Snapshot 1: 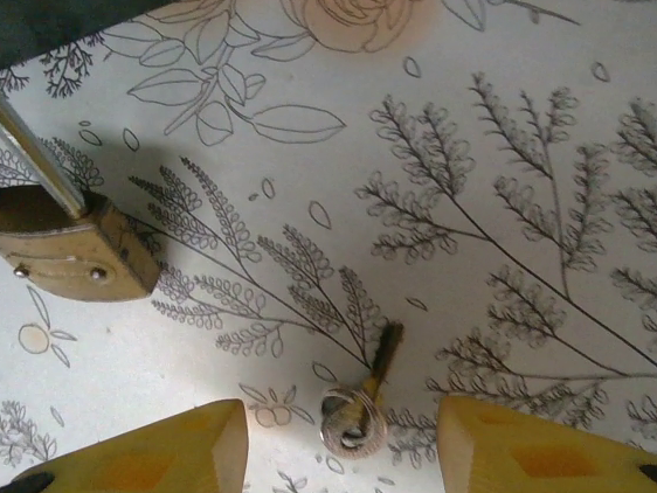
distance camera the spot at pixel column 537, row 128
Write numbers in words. Nine centimetres
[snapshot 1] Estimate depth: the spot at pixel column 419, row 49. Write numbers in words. Ten centimetres
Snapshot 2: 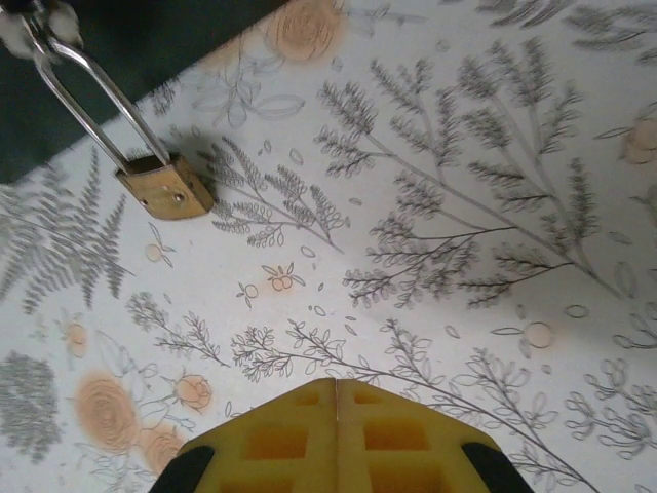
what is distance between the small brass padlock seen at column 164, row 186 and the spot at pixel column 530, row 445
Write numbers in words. Sixteen centimetres
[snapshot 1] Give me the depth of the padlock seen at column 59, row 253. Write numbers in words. Nine centimetres
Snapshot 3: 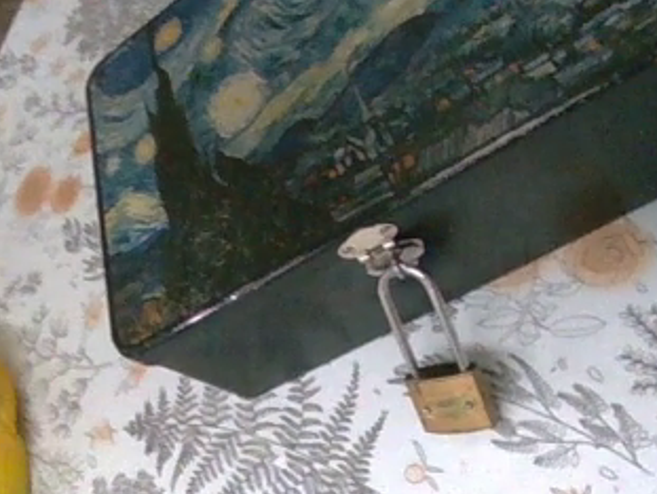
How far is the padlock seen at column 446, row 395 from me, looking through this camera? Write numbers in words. Thirty-three centimetres
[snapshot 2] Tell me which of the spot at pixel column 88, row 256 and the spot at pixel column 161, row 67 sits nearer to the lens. The spot at pixel column 161, row 67
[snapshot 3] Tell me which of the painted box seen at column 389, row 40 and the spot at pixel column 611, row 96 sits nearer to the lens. The spot at pixel column 611, row 96
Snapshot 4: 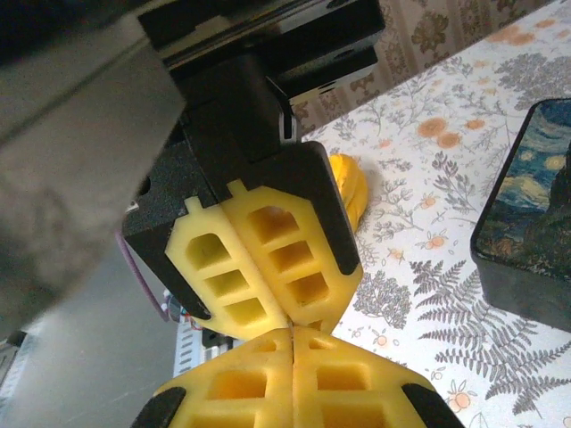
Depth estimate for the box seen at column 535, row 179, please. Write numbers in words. Twenty-seven centimetres
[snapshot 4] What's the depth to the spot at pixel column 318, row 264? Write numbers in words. Nine centimetres
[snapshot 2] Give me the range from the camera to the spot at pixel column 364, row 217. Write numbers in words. Fifteen centimetres
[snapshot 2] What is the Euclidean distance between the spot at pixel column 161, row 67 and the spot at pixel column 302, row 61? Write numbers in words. Six centimetres
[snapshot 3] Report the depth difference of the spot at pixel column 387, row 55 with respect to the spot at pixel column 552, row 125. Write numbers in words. Five centimetres
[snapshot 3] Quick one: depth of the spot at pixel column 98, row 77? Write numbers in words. Forty-three centimetres
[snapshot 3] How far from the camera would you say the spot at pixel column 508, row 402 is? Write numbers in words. Thirty-four centimetres
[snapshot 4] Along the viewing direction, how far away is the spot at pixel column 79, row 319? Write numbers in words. Sixty-one centimetres
